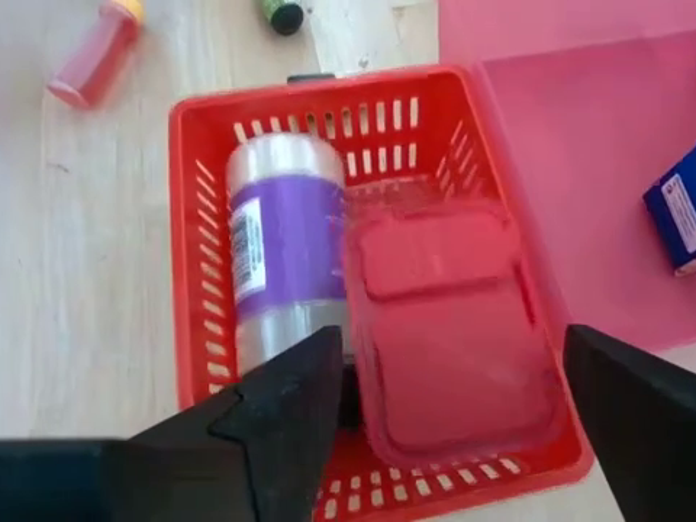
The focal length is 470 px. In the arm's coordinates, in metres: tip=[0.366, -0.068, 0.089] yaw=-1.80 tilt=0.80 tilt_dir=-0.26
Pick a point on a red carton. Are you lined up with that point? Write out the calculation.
Red carton: pixel (440, 326)
Going straight down, the gripper lands at: (448, 349)
Gap right in the picture ≈ -0.002 m
Gap up in the picture ≈ 0.006 m
Picture right, in the arm's axes = (cos(yaw), sin(yaw)) = (cos(-1.80), sin(-1.80)) = (-0.227, -0.974)
Picture up, in the arm's axes = (-sin(yaw), cos(yaw)) = (0.974, -0.227)
Move = gap right · picture right + gap up · picture up = -0.002 · (-0.227, -0.974) + 0.006 · (0.974, -0.227) = (0.006, 0.001) m
Goal = tip + move = (0.366, -0.068) + (0.006, 0.001) = (0.372, -0.067) m
Distance to move = √(0.006² + 0.001²) = 0.006 m
Lined up (within 0.02 m)? 0.006 < 0.02, so yes
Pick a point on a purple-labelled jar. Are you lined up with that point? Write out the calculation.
Purple-labelled jar: pixel (282, 231)
Going straight down, the gripper lands at: (448, 349)
Gap right in the picture ≈ -0.053 m
Gap up in the picture ≈ 0.049 m
Picture right, in the arm's axes = (cos(yaw), sin(yaw)) = (cos(-1.80), sin(-1.80)) = (-0.227, -0.974)
Picture up, in the arm's axes = (-sin(yaw), cos(yaw)) = (0.974, -0.227)
Move = gap right · picture right + gap up · picture up = -0.053 · (-0.227, -0.974) + 0.049 · (0.974, -0.227) = (0.060, 0.040) m
Goal = tip + move = (0.366, -0.068) + (0.060, 0.040) = (0.426, -0.028) m
Distance to move = √(0.060² + 0.040²) = 0.072 m
Lined up (within 0.02 m)? 0.072 ≥ 0.02, so no
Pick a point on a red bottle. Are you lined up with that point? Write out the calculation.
Red bottle: pixel (93, 52)
Going straight down, the gripper lands at: (448, 349)
Gap right in the picture ≈ -0.166 m
Gap up in the picture ≈ 0.163 m
Picture right, in the arm's axes = (cos(yaw), sin(yaw)) = (cos(-1.80), sin(-1.80)) = (-0.227, -0.974)
Picture up, in the arm's axes = (-sin(yaw), cos(yaw)) = (0.974, -0.227)
Move = gap right · picture right + gap up · picture up = -0.166 · (-0.227, -0.974) + 0.163 · (0.974, -0.227) = (0.196, 0.125) m
Goal = tip + move = (0.366, -0.068) + (0.196, 0.125) = (0.562, 0.057) m
Distance to move = √(0.196² + 0.125²) = 0.232 m
Lined up (within 0.02 m)? 0.232 ≥ 0.02, so no
